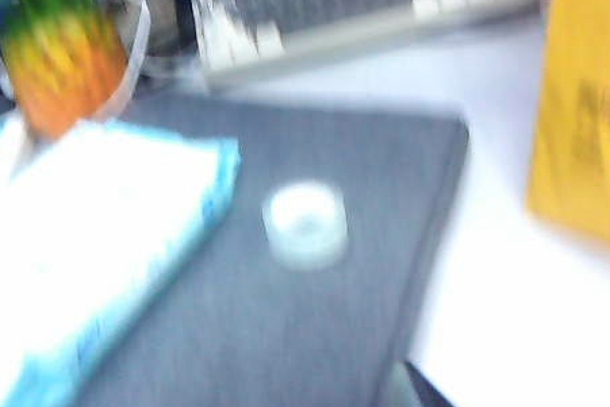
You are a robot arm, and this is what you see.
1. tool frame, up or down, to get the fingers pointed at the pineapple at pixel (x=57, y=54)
The gripper should go down.
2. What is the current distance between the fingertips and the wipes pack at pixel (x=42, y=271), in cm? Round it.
Something like 24 cm.
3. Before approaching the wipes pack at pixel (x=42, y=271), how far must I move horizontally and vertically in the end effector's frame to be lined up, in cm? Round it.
It's 8 cm left and 14 cm down.
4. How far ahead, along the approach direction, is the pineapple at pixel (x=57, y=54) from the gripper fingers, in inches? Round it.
15 in forward.
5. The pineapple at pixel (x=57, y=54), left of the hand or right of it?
Left for the pineapple at pixel (x=57, y=54).
